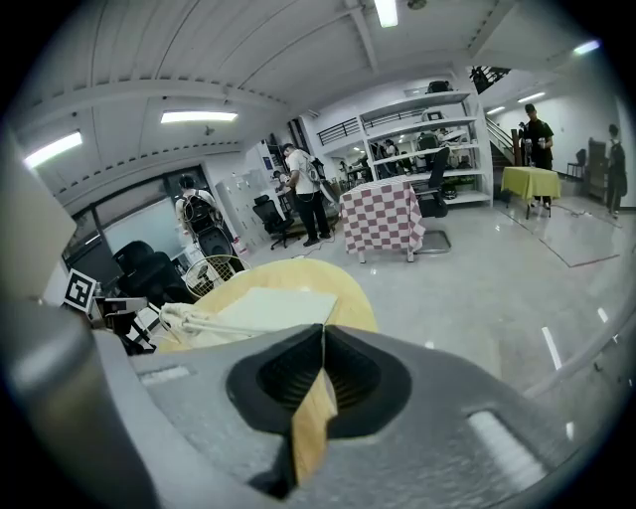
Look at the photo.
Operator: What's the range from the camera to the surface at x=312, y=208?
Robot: roughly 245 cm
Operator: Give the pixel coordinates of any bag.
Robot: x=263, y=306
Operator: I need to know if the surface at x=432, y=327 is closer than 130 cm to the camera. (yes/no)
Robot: yes
